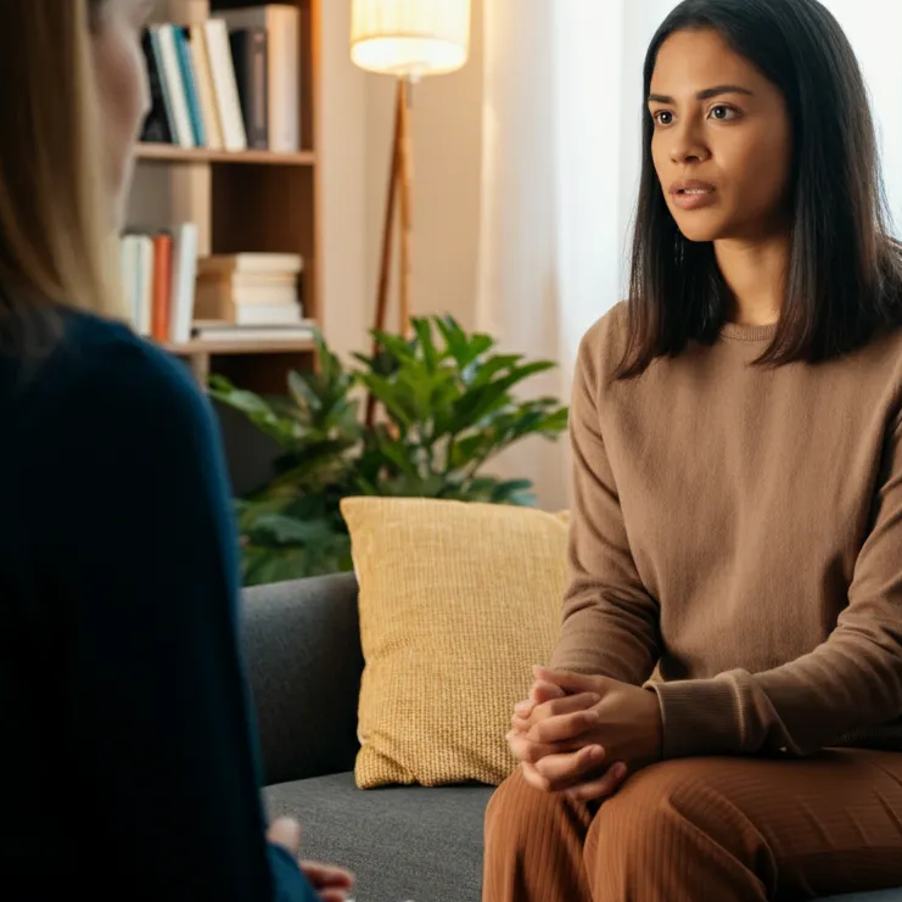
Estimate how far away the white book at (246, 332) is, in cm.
341.4
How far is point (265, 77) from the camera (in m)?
3.46
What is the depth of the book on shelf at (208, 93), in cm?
337.9
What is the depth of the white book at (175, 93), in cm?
332.0
